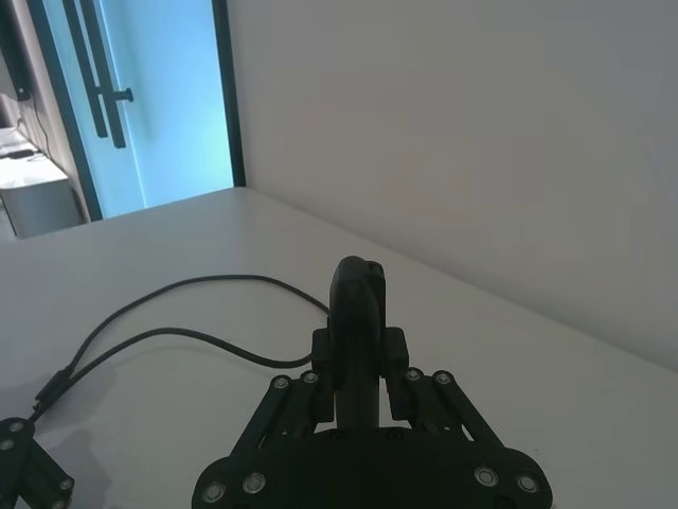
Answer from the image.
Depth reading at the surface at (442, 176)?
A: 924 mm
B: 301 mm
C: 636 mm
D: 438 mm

D: 438 mm

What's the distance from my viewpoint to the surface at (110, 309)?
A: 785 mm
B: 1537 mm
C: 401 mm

C: 401 mm

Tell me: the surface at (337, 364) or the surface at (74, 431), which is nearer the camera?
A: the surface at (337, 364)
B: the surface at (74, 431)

A: the surface at (337, 364)

